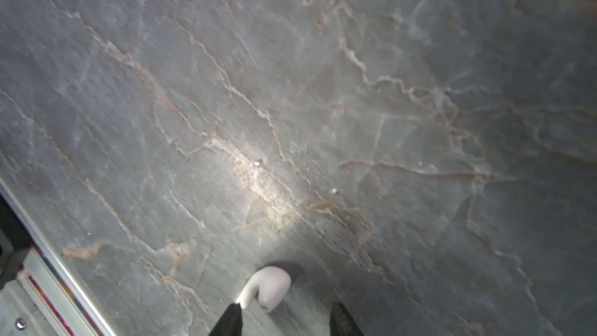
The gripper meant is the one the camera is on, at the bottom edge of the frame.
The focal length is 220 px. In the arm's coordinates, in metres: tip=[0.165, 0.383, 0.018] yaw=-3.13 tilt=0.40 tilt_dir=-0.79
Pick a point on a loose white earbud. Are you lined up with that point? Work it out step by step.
Loose white earbud: pixel (268, 287)
Spot straight below the gripper: (289, 305)
Offset right in the image ≈ -0.008 m
Offset up in the image ≈ 0.011 m
Image right, in the arm's axes = (cos(yaw), sin(yaw)) = (cos(-3.13), sin(-3.13)) = (-1.000, -0.012)
Image up, in the arm's axes = (-sin(yaw), cos(yaw)) = (0.012, -1.000)
Move = offset right × image right + offset up × image up = -0.008 × (-1.000, -0.012) + 0.011 × (0.012, -1.000) = (0.008, -0.011) m
Goal = tip + move = (0.165, 0.383) + (0.008, -0.011) = (0.173, 0.372) m
Distance to move = √(0.008² + (-0.011)²) = 0.014 m
Lined up (within 0.02 m)? 0.014 < 0.02, so yes
